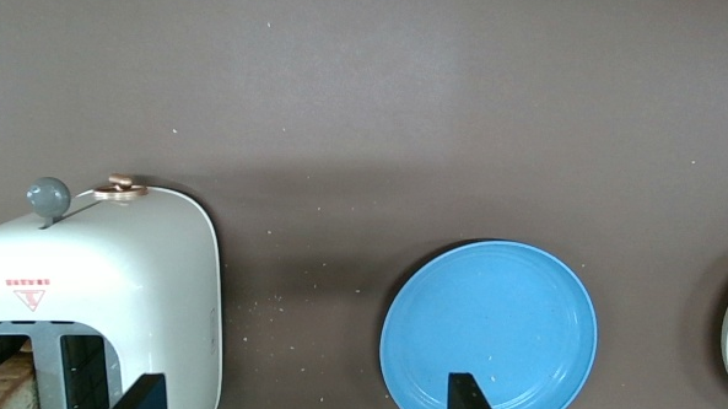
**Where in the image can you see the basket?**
I can't spot any basket.

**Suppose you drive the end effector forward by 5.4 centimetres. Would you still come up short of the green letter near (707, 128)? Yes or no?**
There isn't a green letter in this view.

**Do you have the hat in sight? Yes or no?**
no

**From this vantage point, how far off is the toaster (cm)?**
26.0 centimetres from the camera.

